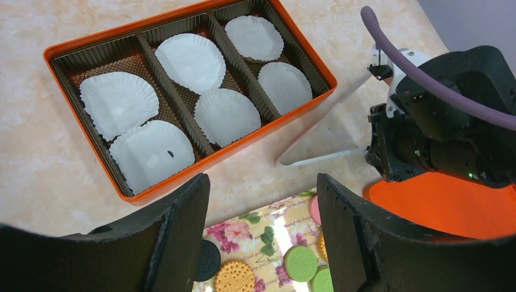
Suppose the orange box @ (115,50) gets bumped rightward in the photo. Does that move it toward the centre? Yes
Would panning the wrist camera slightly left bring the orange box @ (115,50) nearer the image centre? Yes
